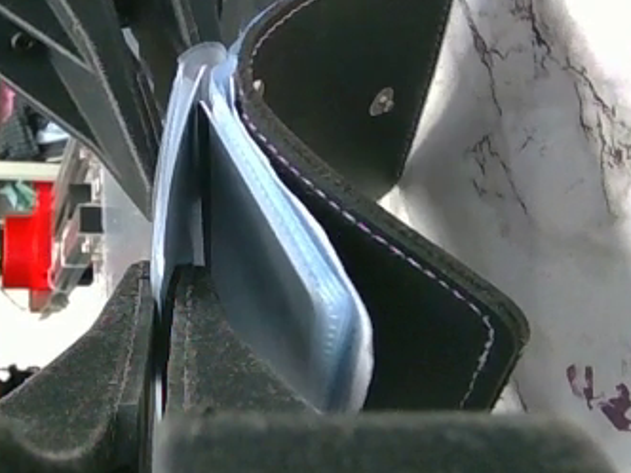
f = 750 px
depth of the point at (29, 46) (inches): 7.6
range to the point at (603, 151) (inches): 7.1
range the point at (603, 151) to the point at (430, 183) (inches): 2.7
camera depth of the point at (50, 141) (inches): 80.2
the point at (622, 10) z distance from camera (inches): 6.9
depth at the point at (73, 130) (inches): 7.3
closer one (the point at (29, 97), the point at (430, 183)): point at (29, 97)
